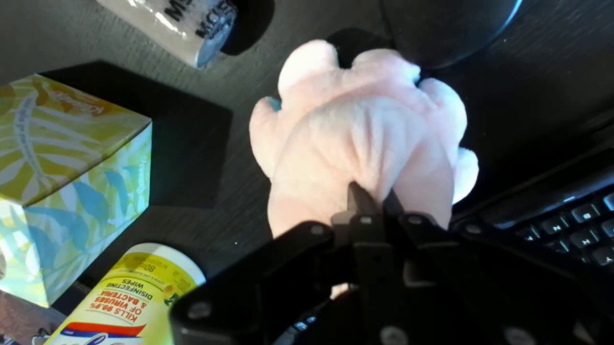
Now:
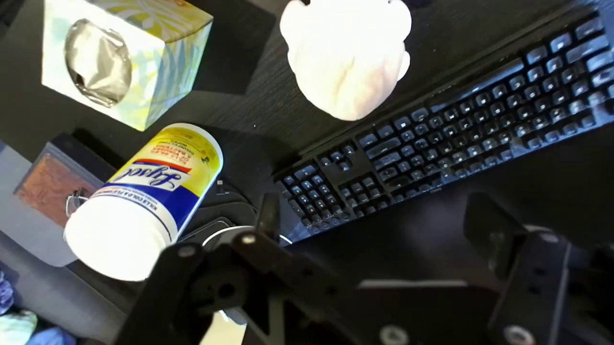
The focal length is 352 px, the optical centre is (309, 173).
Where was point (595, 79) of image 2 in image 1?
out of view
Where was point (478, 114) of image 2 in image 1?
[577, 237]
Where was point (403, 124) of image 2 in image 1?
hidden
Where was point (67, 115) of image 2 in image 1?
hidden
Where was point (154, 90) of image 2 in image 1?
[39, 262]
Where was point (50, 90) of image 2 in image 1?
hidden
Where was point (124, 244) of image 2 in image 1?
out of view
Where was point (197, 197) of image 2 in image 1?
out of view
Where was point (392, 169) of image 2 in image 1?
hidden
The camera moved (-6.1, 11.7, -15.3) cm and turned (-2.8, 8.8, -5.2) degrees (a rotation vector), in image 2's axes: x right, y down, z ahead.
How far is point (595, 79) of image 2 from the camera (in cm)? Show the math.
Same point in image 1: out of view, so can't triangulate
Depth by eye ≈ 38.2 cm
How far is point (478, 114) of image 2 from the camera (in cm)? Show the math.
Same point in image 1: (577, 237)
Lens distortion: small
Without the rotation = (577, 237) rotated by (2.8, -8.8, 5.2) degrees = (493, 233)
Shift in y = 233 - 114 = 119 px
Pixels from centre = 233 - 173 = 60 px
Depth = (focal length × move down - pixels from centre × move ahead) / shift = (352 × 11.7 - 60 × (-15.3)) / 119 = (4118.4 - (-918)) / 119 = 5036.4 / 119 = 42.3 cm
